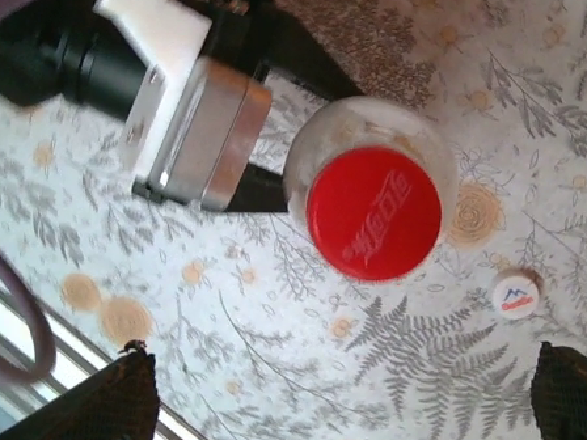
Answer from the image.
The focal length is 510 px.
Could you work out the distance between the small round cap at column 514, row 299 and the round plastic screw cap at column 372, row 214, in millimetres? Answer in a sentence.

Measured point to point, the small round cap at column 514, row 299 and the round plastic screw cap at column 372, row 214 are 264 mm apart.

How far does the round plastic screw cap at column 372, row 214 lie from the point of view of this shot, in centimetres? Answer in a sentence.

In this image, the depth of the round plastic screw cap at column 372, row 214 is roughly 11.7 cm.

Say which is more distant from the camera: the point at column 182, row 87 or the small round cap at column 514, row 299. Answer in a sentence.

When the point at column 182, row 87 and the small round cap at column 514, row 299 are compared by camera distance, the farther is the small round cap at column 514, row 299.

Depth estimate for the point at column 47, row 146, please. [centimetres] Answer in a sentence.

Seen from the camera, the point at column 47, row 146 lies at a depth of 38.3 cm.

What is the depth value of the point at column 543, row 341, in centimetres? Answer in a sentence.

The camera sees the point at column 543, row 341 at a depth of 35.3 cm.

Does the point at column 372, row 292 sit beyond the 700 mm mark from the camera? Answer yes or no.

no

